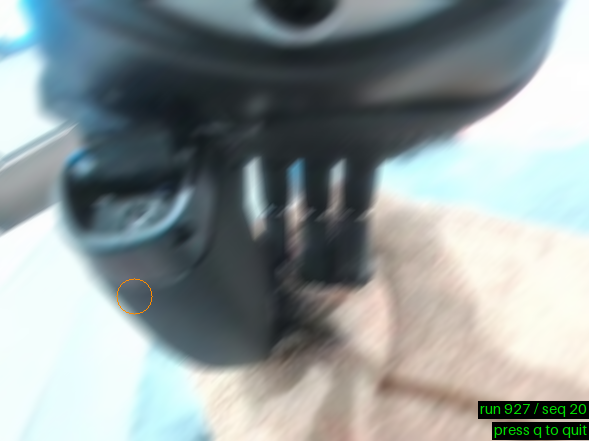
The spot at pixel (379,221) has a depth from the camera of 0.16 m.
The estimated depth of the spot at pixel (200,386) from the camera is 0.11 m.
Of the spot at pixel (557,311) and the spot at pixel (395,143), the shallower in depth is the spot at pixel (395,143).
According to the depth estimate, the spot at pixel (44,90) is 0.05 m from the camera.
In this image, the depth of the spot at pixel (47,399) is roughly 0.17 m.
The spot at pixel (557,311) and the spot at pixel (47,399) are 0.28 m apart.
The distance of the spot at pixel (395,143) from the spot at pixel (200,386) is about 0.11 m.
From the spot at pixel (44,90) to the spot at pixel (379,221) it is 0.14 m.
